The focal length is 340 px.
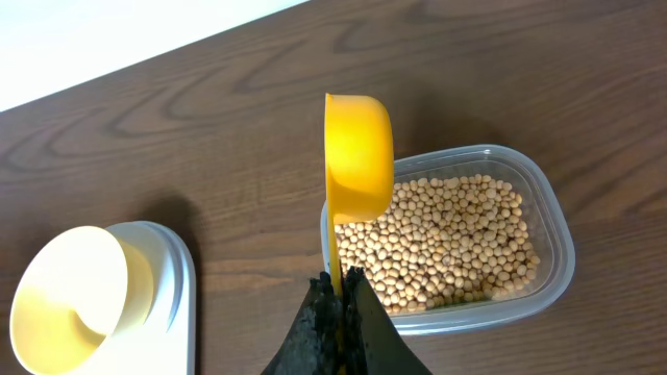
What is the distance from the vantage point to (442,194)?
0.261 meters

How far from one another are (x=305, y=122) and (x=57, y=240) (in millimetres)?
261

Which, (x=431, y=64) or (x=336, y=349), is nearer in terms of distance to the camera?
(x=336, y=349)

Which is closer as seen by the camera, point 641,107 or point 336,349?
point 336,349

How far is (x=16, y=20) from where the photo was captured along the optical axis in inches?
16.20

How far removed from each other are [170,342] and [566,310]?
335 millimetres

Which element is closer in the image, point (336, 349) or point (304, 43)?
point (336, 349)

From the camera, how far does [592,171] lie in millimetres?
286

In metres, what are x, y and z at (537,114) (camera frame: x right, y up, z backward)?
(0.195, 0.067, -0.316)

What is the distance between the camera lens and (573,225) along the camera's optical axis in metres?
0.275

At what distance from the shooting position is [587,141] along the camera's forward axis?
0.296m

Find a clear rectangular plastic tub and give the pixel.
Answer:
(554,224)

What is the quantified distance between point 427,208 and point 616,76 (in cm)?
22.9

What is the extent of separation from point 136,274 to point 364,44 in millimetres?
337

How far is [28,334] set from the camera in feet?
0.938

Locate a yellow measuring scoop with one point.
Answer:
[360,156]

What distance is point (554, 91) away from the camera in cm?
31.9

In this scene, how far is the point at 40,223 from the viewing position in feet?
1.433

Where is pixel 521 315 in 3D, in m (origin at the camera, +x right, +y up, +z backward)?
(0.116, -0.079, -0.204)
